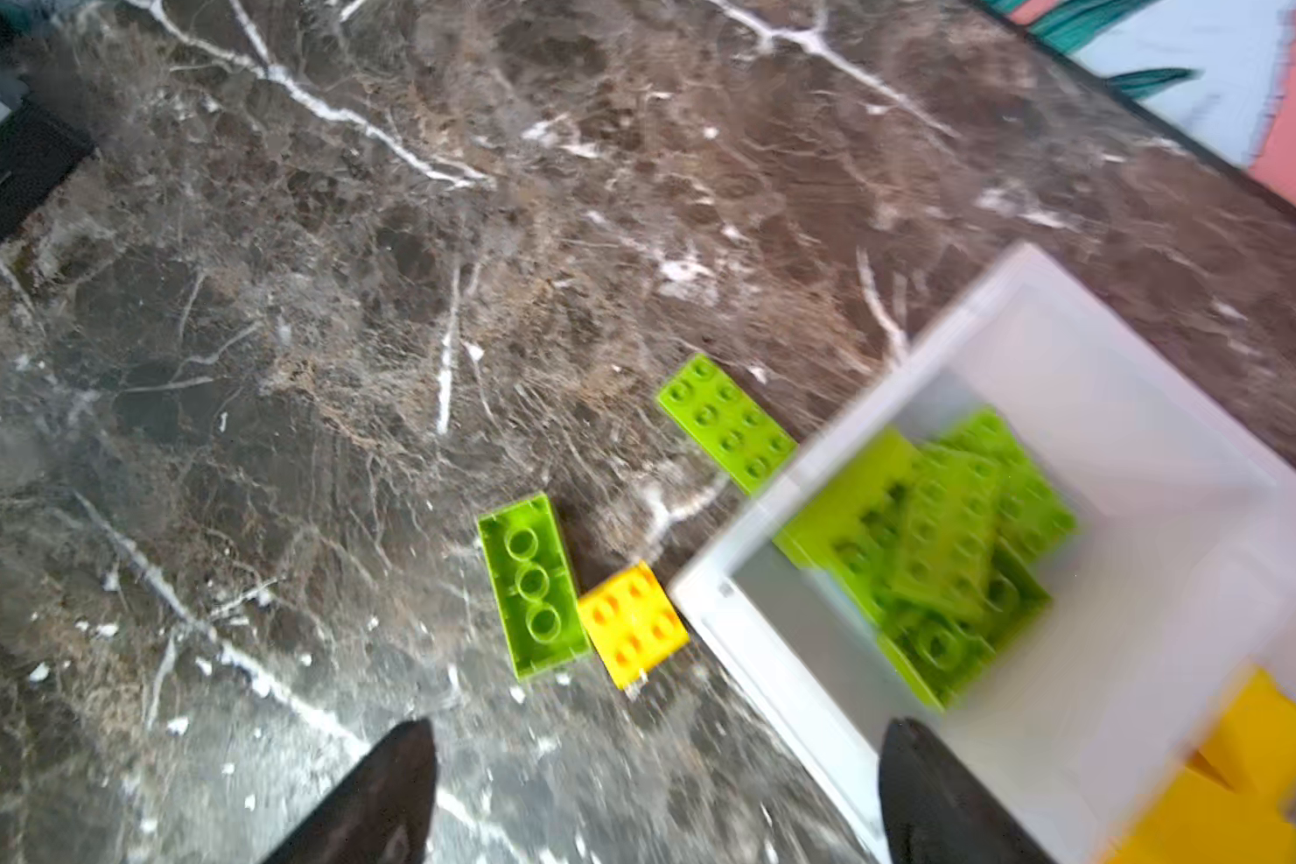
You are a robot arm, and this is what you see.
If I put my fingers on the right side of the long lime green lego at (744, 440), from the camera's view, are they between the long lime green lego at (744, 440) and the green brick at (522, 545)?
=> no
If this photo were rotated 90 degrees clockwise, would the green brick at (522, 545) be below or above the long lime green lego at (744, 440)?
=> above
